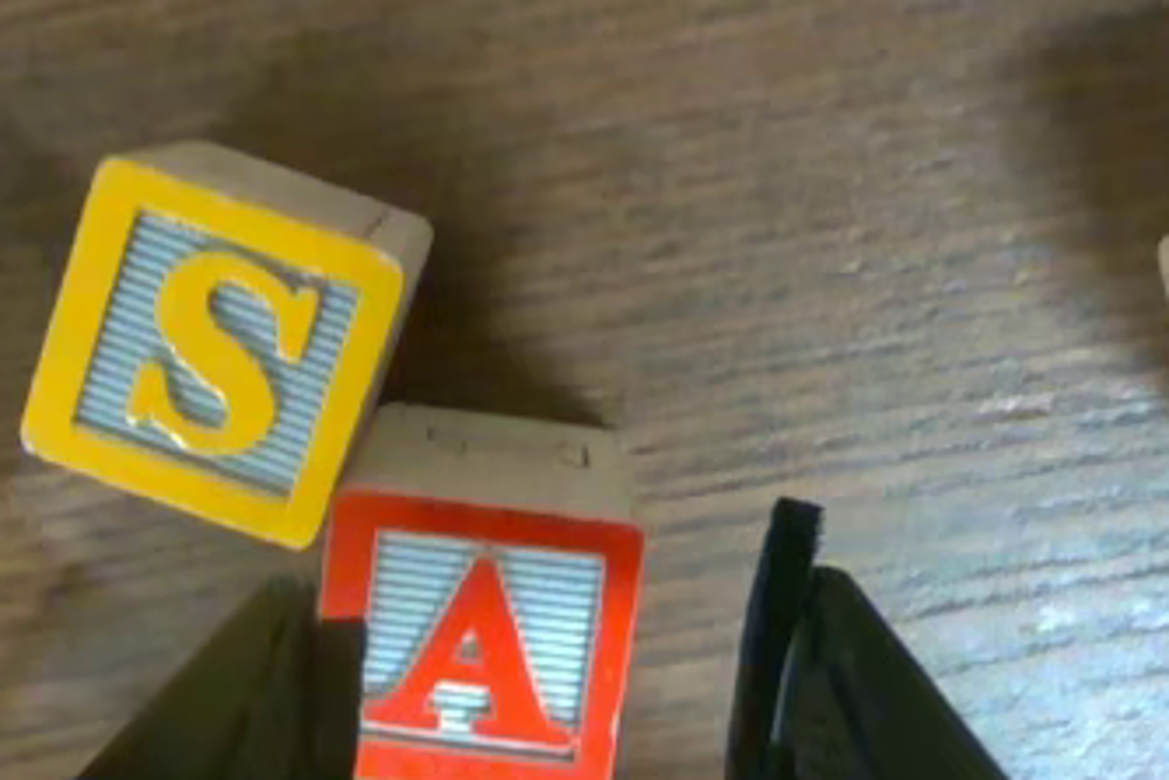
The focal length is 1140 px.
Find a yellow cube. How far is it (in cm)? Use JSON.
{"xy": [246, 267], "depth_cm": 10.6}
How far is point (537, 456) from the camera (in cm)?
12.5
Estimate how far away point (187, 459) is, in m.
0.11
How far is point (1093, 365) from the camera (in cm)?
13.5
